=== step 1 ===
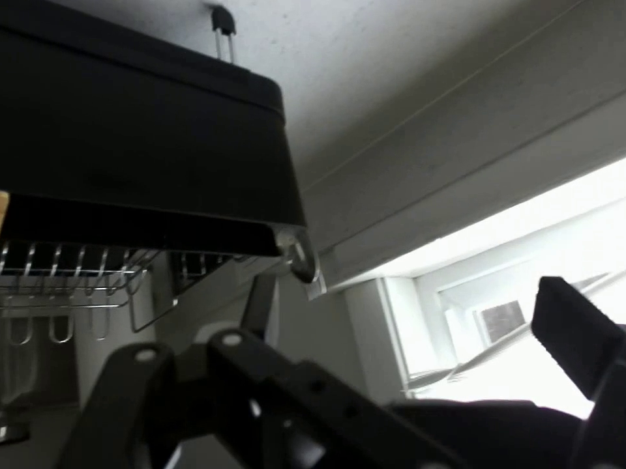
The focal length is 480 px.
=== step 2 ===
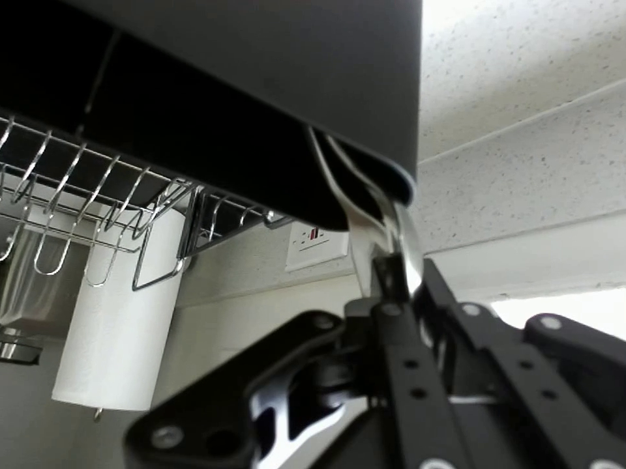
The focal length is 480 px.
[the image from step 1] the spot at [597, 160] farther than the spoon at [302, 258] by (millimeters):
79
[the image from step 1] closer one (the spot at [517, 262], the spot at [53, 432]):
spot at [517, 262]
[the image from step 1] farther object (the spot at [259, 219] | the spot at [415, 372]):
spot at [415, 372]
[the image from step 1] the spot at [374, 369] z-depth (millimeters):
615
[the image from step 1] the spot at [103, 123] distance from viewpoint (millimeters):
278
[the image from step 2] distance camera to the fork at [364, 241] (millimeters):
163
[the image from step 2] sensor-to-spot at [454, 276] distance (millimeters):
431
